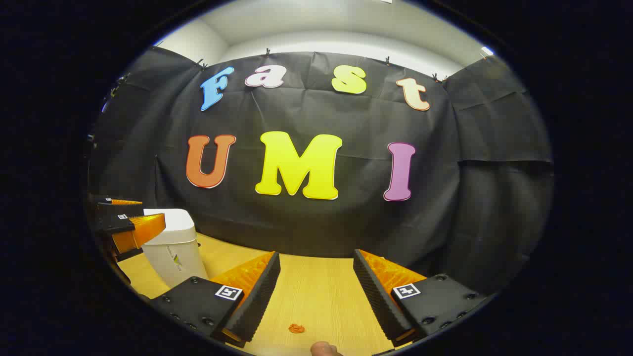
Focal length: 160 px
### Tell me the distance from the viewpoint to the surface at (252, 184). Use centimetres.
67.9 cm

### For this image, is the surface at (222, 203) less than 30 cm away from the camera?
No

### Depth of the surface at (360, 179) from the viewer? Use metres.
0.687 m

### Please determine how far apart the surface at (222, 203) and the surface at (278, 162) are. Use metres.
0.367 m

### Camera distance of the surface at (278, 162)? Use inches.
26.7 in

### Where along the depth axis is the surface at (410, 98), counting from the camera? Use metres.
0.692 m

